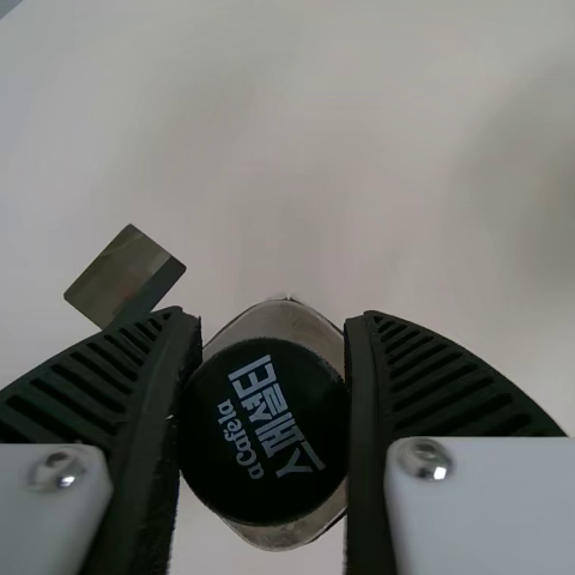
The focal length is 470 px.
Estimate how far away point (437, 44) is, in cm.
34.4
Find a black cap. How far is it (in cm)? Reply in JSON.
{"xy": [265, 406], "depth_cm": 9.9}
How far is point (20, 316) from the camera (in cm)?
28.8
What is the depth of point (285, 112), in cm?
32.9
